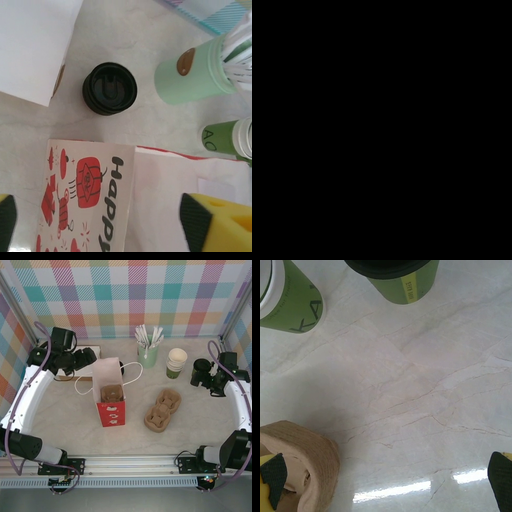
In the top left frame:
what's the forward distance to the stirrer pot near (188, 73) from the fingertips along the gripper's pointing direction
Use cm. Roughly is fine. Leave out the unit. 32
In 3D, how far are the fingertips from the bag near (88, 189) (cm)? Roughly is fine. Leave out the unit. 8
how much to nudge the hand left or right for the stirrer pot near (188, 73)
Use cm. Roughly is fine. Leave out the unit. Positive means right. 17
